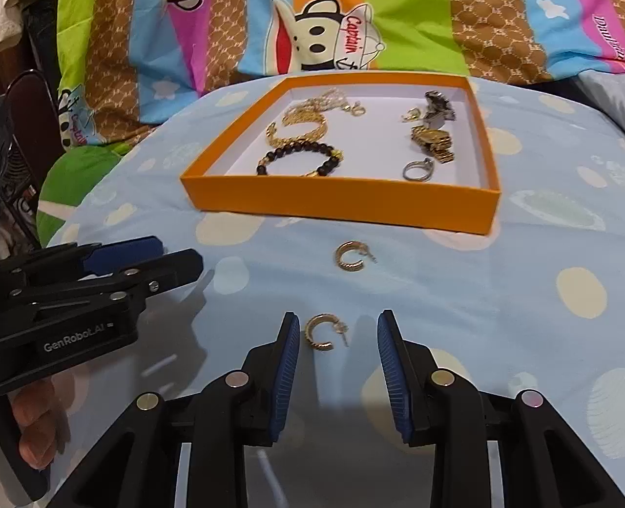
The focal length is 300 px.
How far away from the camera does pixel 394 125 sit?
0.248m

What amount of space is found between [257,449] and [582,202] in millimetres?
247

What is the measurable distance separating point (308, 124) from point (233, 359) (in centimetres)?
23.1

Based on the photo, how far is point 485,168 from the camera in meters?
0.164

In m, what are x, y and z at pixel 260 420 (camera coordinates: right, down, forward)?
(-0.014, 0.041, 0.066)

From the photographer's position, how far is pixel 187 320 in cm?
15.9

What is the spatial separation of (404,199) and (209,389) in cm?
12.8

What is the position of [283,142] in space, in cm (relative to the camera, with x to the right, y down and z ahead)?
(-2.6, -9.7, 25.1)

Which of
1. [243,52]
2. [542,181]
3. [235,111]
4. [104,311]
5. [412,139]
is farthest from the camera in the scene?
[243,52]

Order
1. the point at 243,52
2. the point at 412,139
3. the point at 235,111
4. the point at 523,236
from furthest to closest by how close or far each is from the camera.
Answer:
the point at 243,52, the point at 235,111, the point at 412,139, the point at 523,236

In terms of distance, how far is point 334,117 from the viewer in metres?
0.278

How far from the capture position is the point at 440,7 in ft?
1.114

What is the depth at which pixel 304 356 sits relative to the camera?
0.431 ft

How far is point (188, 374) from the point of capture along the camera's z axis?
0.137 meters

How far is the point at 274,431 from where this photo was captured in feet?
0.217

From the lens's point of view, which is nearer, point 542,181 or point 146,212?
point 542,181

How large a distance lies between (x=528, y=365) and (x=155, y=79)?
2.494ft

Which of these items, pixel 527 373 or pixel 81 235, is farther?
pixel 81 235

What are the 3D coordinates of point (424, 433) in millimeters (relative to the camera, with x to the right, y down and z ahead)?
(26, 43, 60)

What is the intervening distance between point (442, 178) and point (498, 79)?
1.103 feet

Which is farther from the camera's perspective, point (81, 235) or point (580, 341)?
point (81, 235)

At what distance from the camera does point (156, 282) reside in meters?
0.131

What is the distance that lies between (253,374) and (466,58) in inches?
20.57
